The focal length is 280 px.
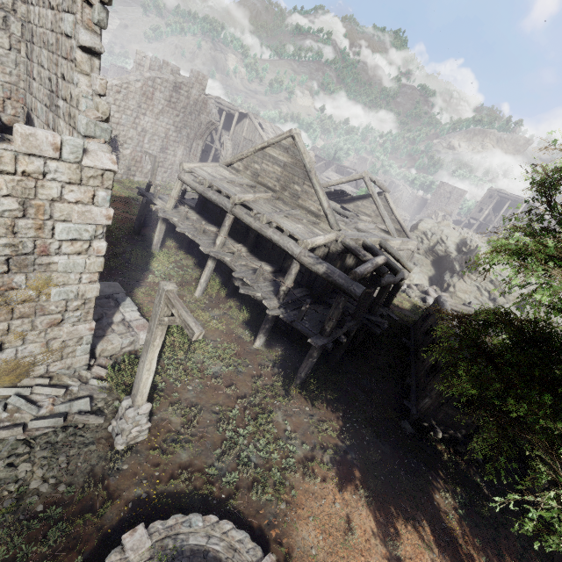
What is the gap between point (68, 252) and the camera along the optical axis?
20.9ft

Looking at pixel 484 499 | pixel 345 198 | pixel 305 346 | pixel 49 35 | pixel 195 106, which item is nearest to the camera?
pixel 49 35

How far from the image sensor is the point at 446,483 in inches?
380

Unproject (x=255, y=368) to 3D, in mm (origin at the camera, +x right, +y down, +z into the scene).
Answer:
(-1057, 3566, 11469)

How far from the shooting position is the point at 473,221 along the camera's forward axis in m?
79.1

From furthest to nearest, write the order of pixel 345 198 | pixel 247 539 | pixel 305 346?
pixel 345 198 > pixel 305 346 > pixel 247 539

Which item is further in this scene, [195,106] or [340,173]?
[340,173]

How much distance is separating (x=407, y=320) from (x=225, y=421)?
55.8 feet

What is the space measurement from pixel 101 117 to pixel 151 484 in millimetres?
8549

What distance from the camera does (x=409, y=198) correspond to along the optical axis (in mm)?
69750

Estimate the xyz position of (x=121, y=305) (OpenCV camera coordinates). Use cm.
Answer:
(-618, 94, 1089)

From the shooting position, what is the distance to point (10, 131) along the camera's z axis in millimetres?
8609

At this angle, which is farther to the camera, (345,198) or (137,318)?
(345,198)

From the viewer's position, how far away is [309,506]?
755 cm

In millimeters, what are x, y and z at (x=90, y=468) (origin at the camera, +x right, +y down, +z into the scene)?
(-4511, 4449, 6668)

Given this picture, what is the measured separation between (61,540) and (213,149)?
139 ft

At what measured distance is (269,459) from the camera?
8328mm

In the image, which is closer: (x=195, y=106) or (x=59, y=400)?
(x=59, y=400)

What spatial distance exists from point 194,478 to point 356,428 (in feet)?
19.4

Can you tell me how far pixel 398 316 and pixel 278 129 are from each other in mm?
36339

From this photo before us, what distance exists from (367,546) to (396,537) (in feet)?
3.34

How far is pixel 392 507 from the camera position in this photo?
8.31 m

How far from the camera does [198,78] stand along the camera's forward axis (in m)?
27.4
